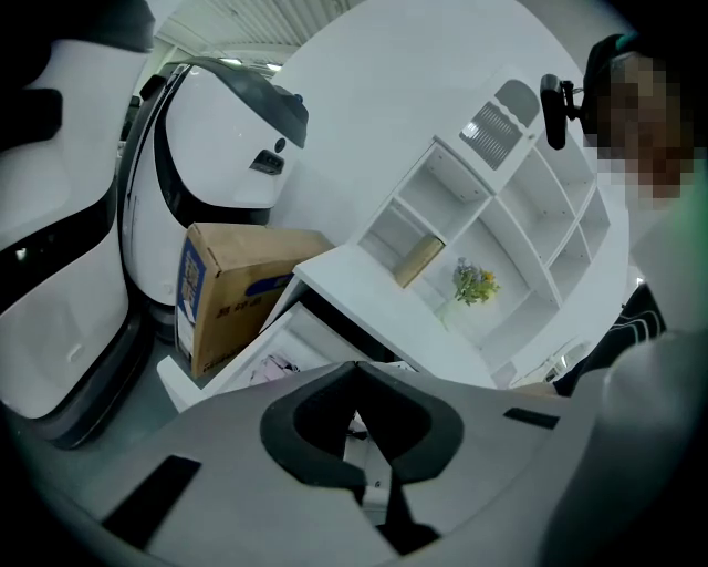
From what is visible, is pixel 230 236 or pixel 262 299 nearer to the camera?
pixel 230 236

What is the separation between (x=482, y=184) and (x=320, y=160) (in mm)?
790

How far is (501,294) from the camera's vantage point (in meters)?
0.801

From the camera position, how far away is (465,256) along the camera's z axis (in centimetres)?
78.8

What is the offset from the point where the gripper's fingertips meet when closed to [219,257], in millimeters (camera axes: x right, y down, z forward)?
(-277, -104, 169)

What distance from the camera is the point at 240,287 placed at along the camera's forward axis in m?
0.354

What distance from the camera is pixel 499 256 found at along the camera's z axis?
0.747 meters

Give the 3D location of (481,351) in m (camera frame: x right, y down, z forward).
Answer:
(0.793, 0.431, 0.849)

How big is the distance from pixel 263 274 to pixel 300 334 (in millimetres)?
187

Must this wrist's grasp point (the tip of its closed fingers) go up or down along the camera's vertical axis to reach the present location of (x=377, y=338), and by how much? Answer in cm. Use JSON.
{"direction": "down", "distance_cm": 5.4}

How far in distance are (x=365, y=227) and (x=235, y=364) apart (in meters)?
0.580

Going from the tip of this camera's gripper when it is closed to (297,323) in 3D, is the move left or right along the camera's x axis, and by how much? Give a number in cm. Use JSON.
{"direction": "left", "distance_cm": 15.8}

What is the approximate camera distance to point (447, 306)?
0.770m

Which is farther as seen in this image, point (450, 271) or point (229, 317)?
point (450, 271)

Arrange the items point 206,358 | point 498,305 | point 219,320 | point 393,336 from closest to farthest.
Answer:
point 393,336
point 219,320
point 206,358
point 498,305

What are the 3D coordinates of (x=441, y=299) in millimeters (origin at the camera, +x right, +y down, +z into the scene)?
(491, 96, 871)

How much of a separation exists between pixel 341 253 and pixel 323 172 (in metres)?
0.592

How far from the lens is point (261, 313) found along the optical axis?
1.823ft

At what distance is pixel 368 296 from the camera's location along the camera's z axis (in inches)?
15.88

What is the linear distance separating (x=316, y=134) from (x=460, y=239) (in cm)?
97.1

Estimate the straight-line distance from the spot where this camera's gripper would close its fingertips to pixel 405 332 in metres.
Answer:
0.306

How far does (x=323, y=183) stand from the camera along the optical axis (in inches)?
32.26

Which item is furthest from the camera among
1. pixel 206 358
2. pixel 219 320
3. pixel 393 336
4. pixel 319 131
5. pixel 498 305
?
pixel 498 305

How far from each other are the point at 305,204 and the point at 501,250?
3.681ft

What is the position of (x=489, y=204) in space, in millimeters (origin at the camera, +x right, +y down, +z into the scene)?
(553, -321, 536)

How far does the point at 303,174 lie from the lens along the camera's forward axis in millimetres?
821

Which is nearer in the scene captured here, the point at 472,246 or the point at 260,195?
the point at 260,195
